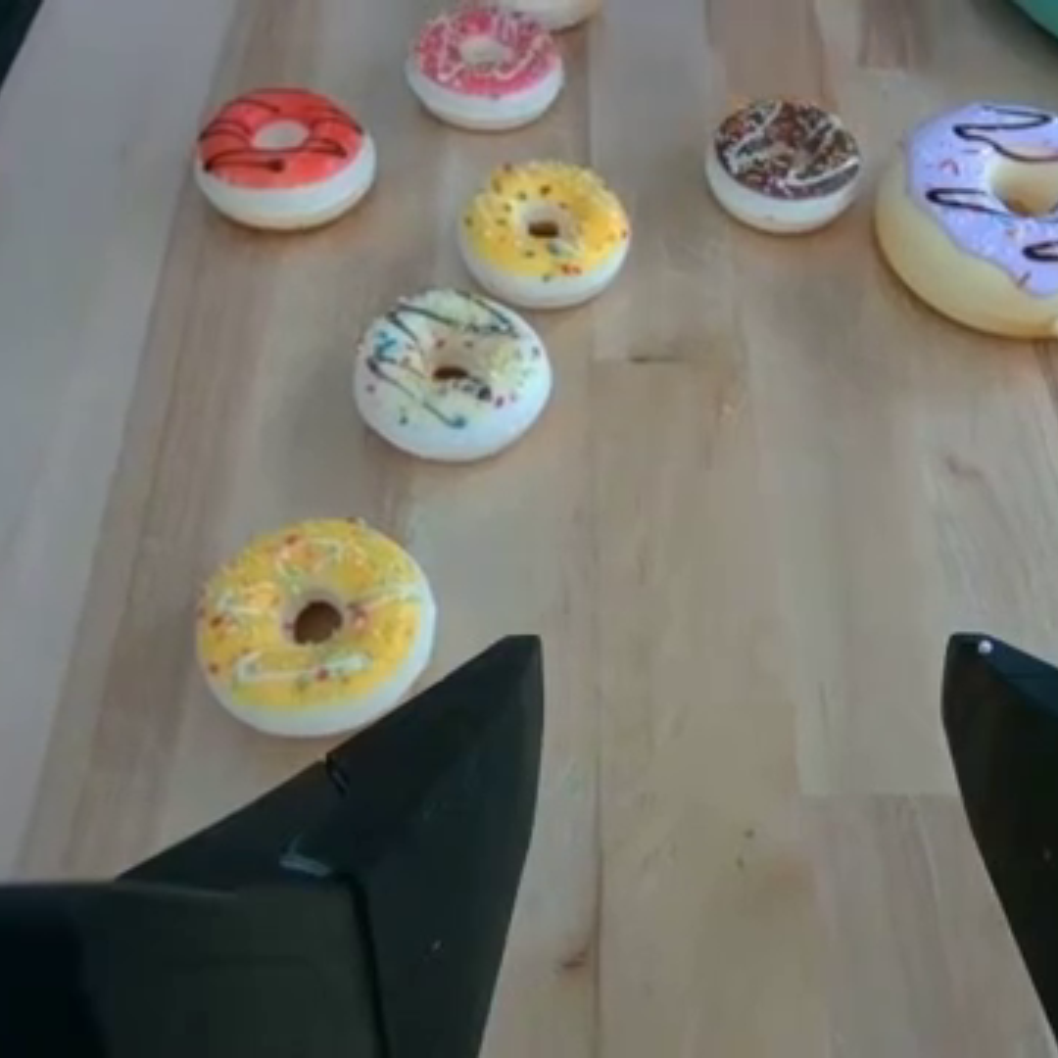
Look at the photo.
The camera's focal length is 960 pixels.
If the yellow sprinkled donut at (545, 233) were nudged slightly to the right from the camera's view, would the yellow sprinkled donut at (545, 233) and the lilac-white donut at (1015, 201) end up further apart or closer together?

closer together

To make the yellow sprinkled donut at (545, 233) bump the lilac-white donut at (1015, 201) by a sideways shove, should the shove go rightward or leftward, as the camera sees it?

rightward

